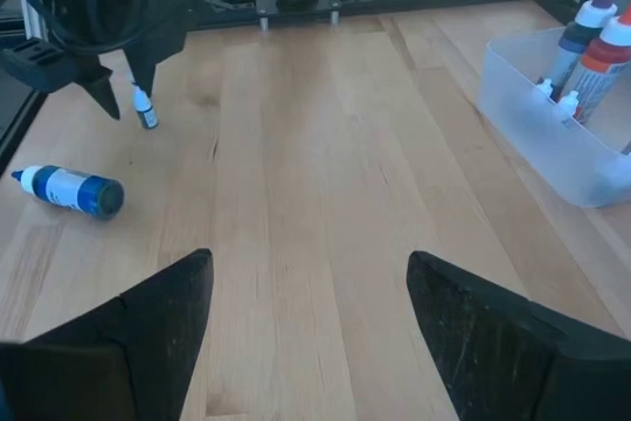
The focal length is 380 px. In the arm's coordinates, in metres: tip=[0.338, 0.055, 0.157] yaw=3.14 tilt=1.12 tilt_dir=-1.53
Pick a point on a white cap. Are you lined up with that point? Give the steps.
White cap: at (593, 18)
Going straight down, the gripper lands: below the image
Gap right in the image ~ 0.280 m
Gap up in the image ~ 0.307 m
Image right, in the arm's axes = (cos(yaw), sin(yaw)) = (cos(3.14), sin(3.14)) = (-1.000, 0.002)
Image up, in the arm's axes = (-sin(yaw), cos(yaw)) = (-0.002, -1.000)
Move = gap right * image right + gap up * image up = 0.280 * (-1.000, 0.002) + 0.307 * (-0.002, -1.000) = (-0.281, -0.306) m
Goal = tip + move = (0.338, 0.055) + (-0.281, -0.306) = (0.057, -0.251) m
Distance to move = sqrt((-0.281)**2 + (-0.306)**2) = 0.415 m
Lined up (within 0.02 m)? 0.415 >= 0.02, so no
